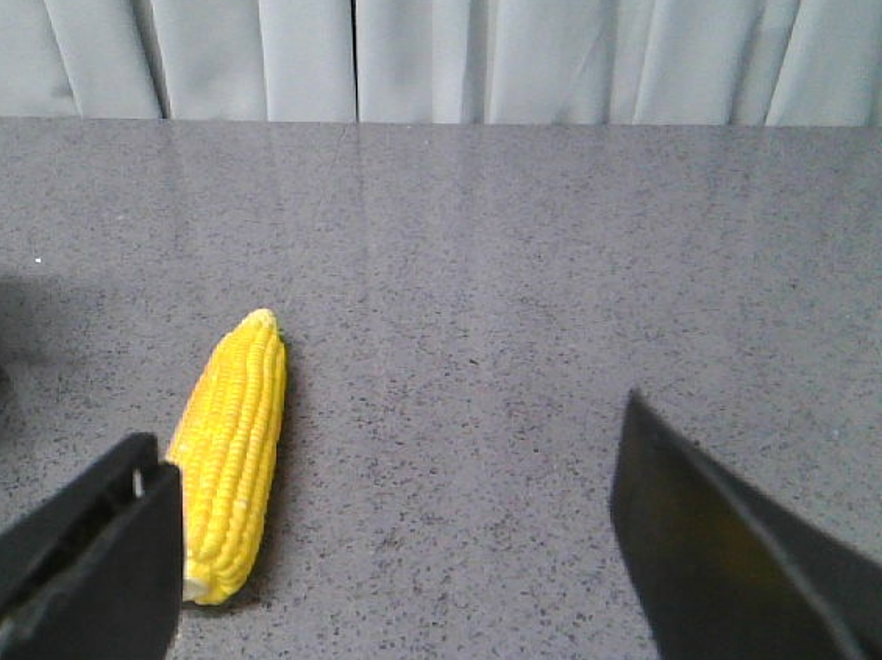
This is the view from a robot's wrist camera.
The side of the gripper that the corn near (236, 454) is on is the left.
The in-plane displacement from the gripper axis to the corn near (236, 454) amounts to 6.7cm left and 12.4cm down.
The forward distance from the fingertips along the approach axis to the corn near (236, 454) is 19.3cm.
